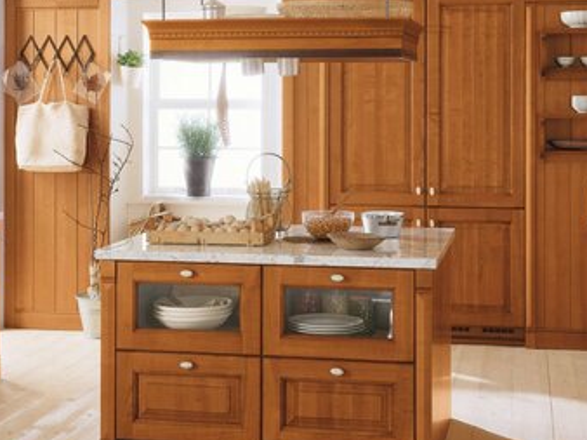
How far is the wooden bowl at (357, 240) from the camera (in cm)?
495.3
